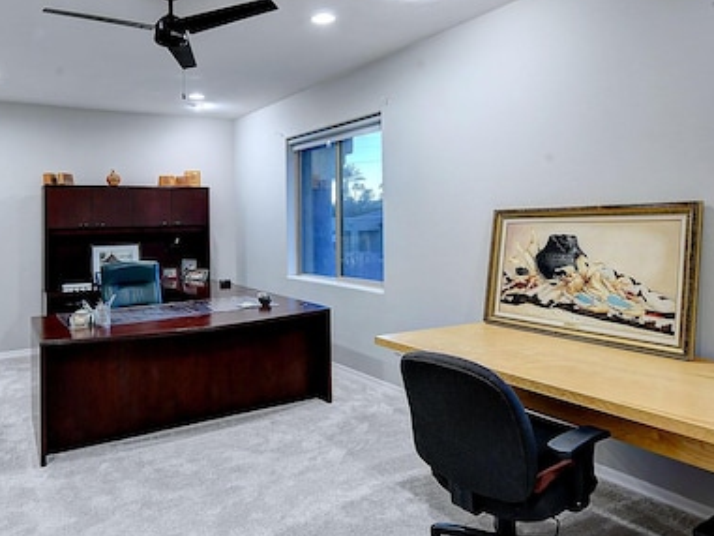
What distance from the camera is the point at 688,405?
1.96 metres

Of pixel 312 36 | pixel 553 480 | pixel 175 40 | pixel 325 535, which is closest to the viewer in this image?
pixel 553 480

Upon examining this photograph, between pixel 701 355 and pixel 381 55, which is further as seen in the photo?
pixel 381 55

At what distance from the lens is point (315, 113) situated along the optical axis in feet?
16.6

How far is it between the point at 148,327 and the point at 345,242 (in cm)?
236

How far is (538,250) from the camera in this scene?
322 cm

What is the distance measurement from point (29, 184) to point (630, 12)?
208 inches

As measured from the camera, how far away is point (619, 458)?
3002 millimetres

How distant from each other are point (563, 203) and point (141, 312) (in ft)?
9.31

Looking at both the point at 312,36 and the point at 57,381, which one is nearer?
the point at 57,381

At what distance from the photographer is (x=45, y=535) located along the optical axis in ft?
7.30

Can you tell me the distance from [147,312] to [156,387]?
609mm

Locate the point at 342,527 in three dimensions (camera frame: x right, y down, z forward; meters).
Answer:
(-0.08, 1.14, 2.43)

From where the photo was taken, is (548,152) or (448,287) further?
(448,287)

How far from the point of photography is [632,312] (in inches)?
109

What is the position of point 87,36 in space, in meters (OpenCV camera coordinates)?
(-1.85, -1.59, 3.41)

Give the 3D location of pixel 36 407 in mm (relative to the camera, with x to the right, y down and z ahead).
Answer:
(-1984, 865, 3104)

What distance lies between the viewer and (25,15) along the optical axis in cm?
302

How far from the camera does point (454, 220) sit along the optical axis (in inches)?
150

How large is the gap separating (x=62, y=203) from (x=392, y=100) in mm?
3374

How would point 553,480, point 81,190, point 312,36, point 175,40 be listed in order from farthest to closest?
point 81,190
point 312,36
point 175,40
point 553,480

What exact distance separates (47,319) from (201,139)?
334cm

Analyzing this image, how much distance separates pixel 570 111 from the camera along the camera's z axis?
3118 millimetres
